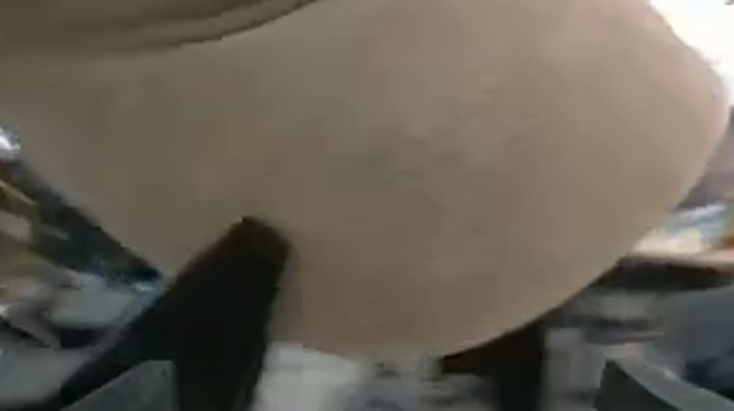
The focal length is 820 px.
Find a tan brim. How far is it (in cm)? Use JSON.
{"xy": [462, 122], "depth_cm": 15.6}
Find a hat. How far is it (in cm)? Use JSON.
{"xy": [288, 26], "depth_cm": 15.1}
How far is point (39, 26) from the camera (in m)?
0.15
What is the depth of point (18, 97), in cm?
16.5
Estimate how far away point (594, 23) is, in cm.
16.5
